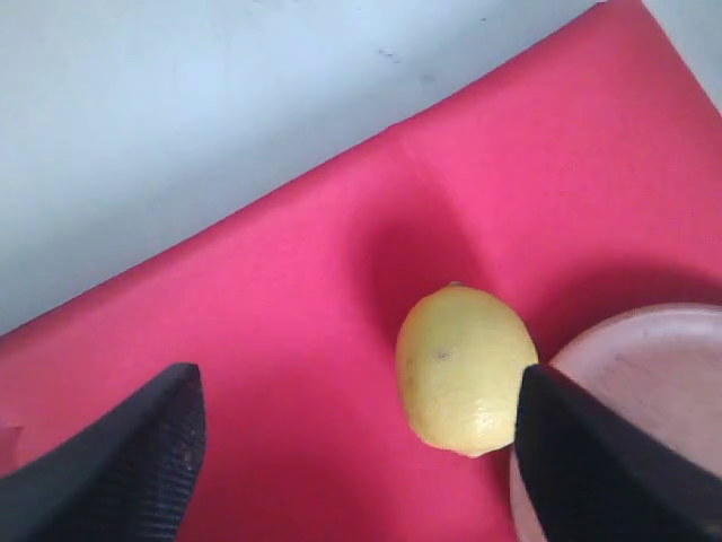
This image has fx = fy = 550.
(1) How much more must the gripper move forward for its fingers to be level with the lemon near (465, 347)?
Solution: about 8.0 centimeters
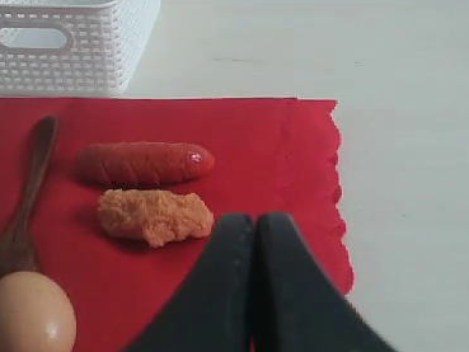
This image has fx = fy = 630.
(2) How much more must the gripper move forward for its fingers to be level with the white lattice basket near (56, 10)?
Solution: about 37.2 centimeters
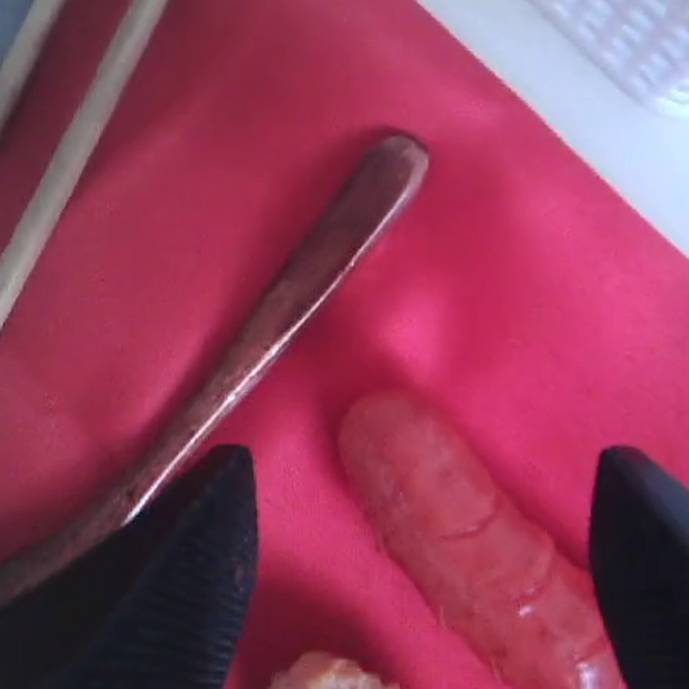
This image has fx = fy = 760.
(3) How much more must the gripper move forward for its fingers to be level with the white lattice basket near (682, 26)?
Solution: about 5.8 centimeters
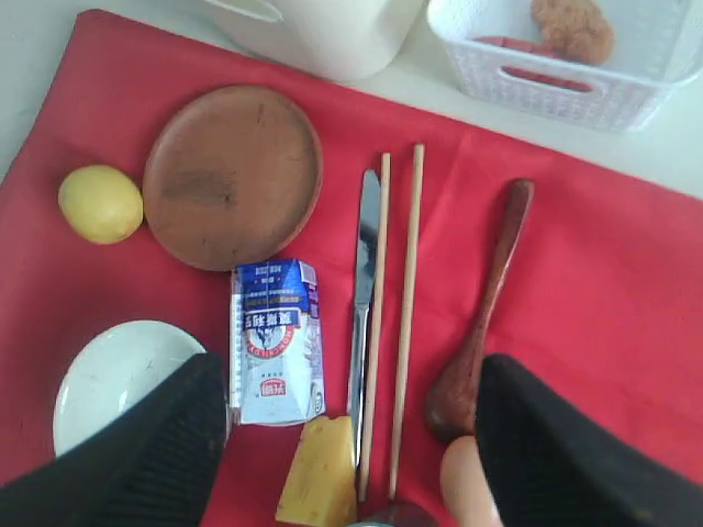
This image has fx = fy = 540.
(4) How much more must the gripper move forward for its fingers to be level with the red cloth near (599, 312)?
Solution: about 19.5 centimeters
